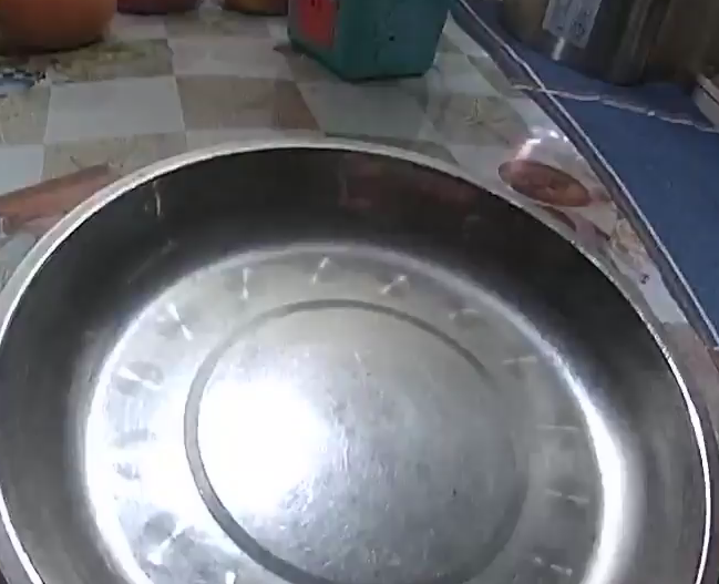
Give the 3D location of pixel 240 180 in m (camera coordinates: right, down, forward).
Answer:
(-0.044, -0.044, 0.260)

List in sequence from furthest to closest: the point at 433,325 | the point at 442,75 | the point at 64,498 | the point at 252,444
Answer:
the point at 442,75 → the point at 433,325 → the point at 252,444 → the point at 64,498

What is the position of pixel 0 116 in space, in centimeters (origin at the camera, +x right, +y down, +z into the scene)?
(-17.5, -10.1, 31.1)

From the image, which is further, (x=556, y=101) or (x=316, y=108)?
(x=556, y=101)

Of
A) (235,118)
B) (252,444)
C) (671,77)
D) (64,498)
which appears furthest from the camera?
(671,77)

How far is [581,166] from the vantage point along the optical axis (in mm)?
379

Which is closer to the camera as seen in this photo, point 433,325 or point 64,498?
point 64,498

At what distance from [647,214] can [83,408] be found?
0.316 m

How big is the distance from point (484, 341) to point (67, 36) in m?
0.296

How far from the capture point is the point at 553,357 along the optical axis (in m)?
0.259

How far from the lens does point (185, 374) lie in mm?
218

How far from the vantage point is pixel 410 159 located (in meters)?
0.278

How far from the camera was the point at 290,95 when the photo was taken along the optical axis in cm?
36.3

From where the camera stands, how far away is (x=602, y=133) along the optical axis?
1.401 ft

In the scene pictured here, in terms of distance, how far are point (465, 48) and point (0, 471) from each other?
432mm

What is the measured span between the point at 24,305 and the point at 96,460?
0.053 m

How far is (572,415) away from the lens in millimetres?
243

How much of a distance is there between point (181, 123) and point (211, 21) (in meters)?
0.148

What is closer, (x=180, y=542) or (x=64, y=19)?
(x=180, y=542)

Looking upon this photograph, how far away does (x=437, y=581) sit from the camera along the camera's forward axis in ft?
0.611

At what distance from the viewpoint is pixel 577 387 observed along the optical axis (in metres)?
0.250

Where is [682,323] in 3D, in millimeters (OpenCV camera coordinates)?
(157, 4, 304)

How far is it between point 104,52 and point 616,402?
0.331m
